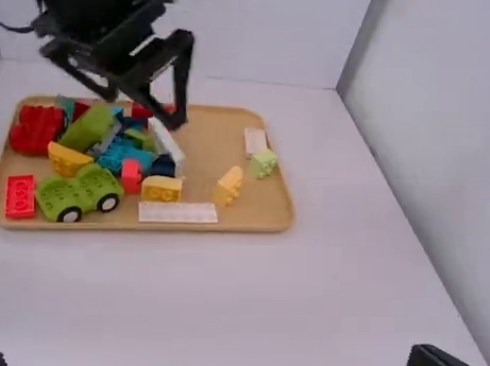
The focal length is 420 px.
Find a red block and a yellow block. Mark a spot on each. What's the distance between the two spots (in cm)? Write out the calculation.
Red block: pixel (20, 186), depth ~ 50.0 cm
Yellow block: pixel (163, 189), depth ~ 51.7 cm
Gap in the image plane ~ 17.0 cm
Depth gap = 51.7 - 50.0 = 1.7 cm
Distance = sqrt(gap in the image plane**2 + depth gap**2) = sqrt(17.0**2 + 1.7**2) = 17.1 cm
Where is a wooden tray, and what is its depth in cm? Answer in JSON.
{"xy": [212, 139], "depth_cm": 63.9}
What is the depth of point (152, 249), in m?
0.48
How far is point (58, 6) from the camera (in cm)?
28.3
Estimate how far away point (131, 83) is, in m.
0.28
